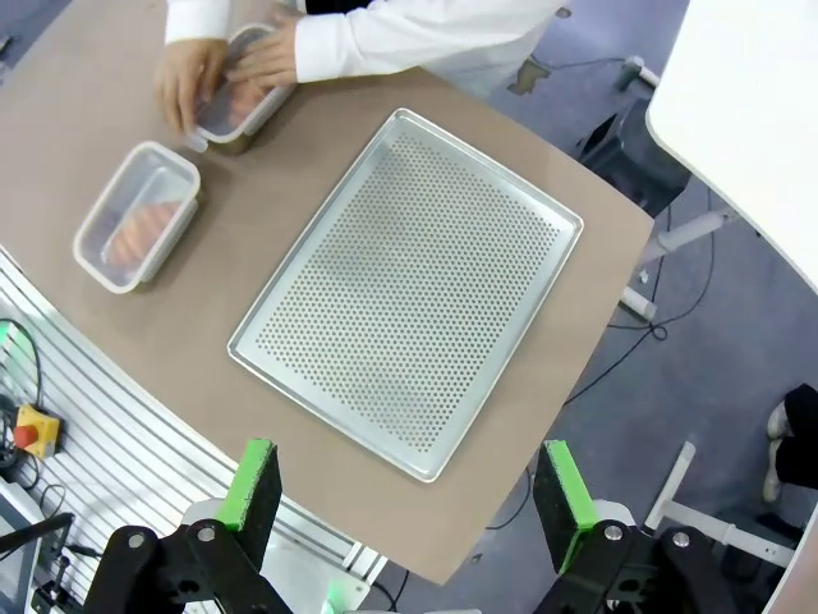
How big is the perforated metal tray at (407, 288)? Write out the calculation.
Physical span ≈ 41.1 cm
Edge pixels: (325, 421), (494, 161)
Span in the image = √((494 − 325)² + (421 − 161)²) = 310 px
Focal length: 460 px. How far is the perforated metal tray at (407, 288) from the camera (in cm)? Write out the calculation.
Depth = focal length × physical span ÷ span in the image = 460 × 41.1 ÷ 310 = 61.0 cm
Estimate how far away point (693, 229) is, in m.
0.945
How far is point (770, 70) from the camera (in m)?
0.703
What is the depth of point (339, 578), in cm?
65.2
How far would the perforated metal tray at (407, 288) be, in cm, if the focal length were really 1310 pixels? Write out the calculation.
Depth = focal length × physical span ÷ span in the image = 1310 × 41.1 ÷ 310 = 173.7 cm
